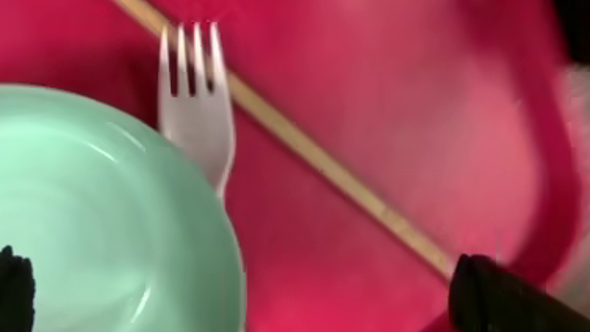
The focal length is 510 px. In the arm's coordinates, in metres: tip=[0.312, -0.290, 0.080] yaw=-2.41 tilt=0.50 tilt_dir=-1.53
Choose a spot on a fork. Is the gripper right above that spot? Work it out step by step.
Fork: pixel (194, 113)
Spot straight below the gripper: (179, 206)
Error right in the image ≈ 0.010 m
Error up in the image ≈ 0.026 m
Image right, in the arm's axes = (cos(yaw), sin(yaw)) = (cos(-2.41), sin(-2.41)) = (-0.744, -0.668)
Image up, in the arm's axes = (-sin(yaw), cos(yaw)) = (0.668, -0.744)
Move = error right × image right + error up × image up = 0.010 × (-0.744, -0.668) + 0.026 × (0.668, -0.744) = (0.010, -0.026) m
Target = tip + move = (0.312, -0.290) + (0.010, -0.026) = (0.322, -0.316) m
Length of the move = √(0.010² + (-0.026)²) = 0.028 m
Lined up (within 0.02 m)? 0.028 ≥ 0.02, so no
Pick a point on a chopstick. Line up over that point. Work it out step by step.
Chopstick: pixel (136, 7)
Spot straight below the gripper: (179, 206)
Error right in the image ≈ -0.009 m
Error up in the image ≈ 0.060 m
Image right, in the arm's axes = (cos(yaw), sin(yaw)) = (cos(-2.41), sin(-2.41)) = (-0.744, -0.668)
Image up, in the arm's axes = (-sin(yaw), cos(yaw)) = (0.668, -0.744)
Move = error right × image right + error up × image up = -0.009 × (-0.744, -0.668) + 0.060 × (0.668, -0.744) = (0.047, -0.039) m
Target = tip + move = (0.312, -0.290) + (0.047, -0.039) = (0.359, -0.329) m
Length of the move = √(0.047² + (-0.039)²) = 0.061 m
Lined up already (within 0.02 m)? 0.061 ≥ 0.02, so no
